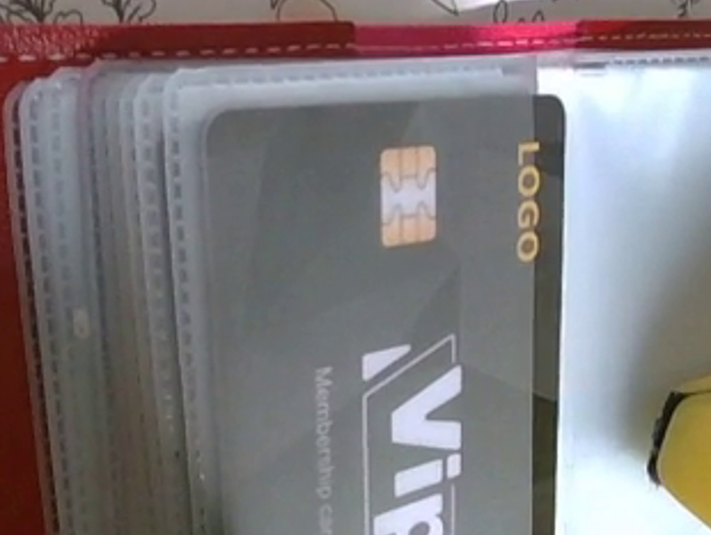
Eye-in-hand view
Input: Tell me which of the spot at 647,95 and the spot at 235,17 sits nearer to the lens.
Output: the spot at 235,17
Input: Tell me which of the spot at 709,33 and the spot at 118,102 sits nearer to the lens.
Output: the spot at 118,102
Input: Tell me which of the spot at 40,460 and the spot at 691,308 sits nearer to the lens.
Output: the spot at 40,460
Input: Report the depth value at the spot at 517,152.
Output: approximately 11.1 centimeters
Input: Roughly how far is the spot at 235,17 from the spot at 647,95 in the actual scene?
Output: approximately 5.7 centimeters
